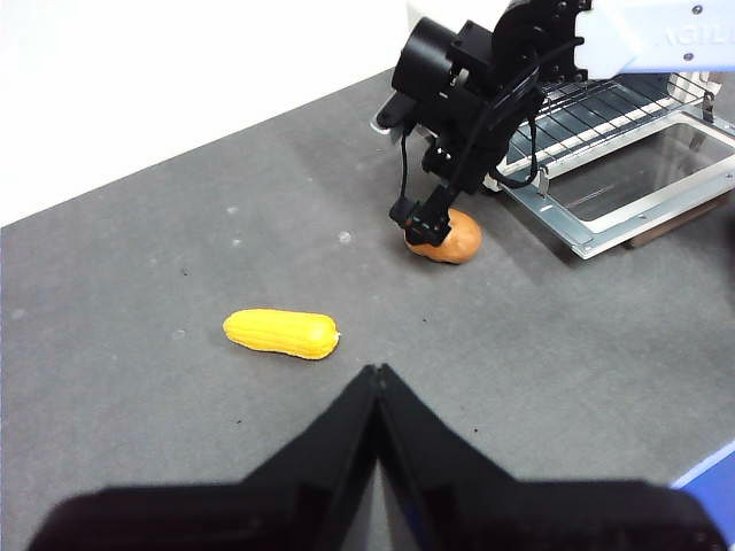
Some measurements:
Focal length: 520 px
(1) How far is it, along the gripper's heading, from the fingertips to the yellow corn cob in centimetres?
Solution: 37
